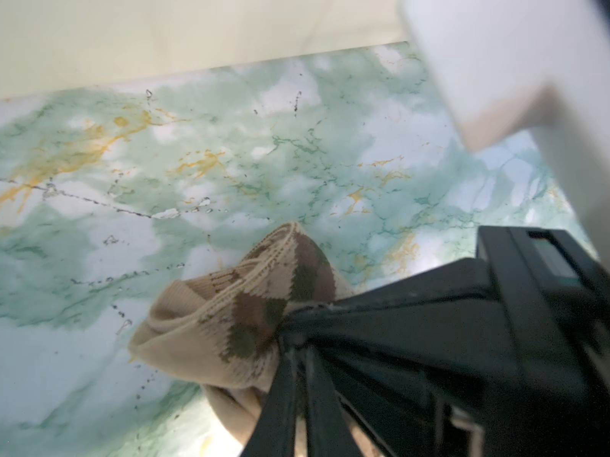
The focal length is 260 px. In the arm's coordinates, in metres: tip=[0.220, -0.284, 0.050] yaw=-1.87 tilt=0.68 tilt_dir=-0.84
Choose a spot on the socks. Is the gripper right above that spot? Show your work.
Socks: pixel (235, 316)
Spot straight below the gripper: (265, 325)
Gap right in the picture ≈ -0.023 m
Gap up in the picture ≈ 0.016 m
Picture right, in the arm's axes = (cos(yaw), sin(yaw)) = (cos(-1.87), sin(-1.87)) = (-0.295, -0.956)
Picture up, in the arm's axes = (-sin(yaw), cos(yaw)) = (0.956, -0.295)
Move = gap right * picture right + gap up * picture up = -0.023 * (-0.295, -0.956) + 0.016 * (0.956, -0.295) = (0.022, 0.017) m
Goal = tip + move = (0.220, -0.284) + (0.022, 0.017) = (0.242, -0.267) m
Distance to move = sqrt(0.022^2 + 0.017^2) = 0.028 m
Lined up (within 0.02 m)? 0.028 >= 0.02, so no
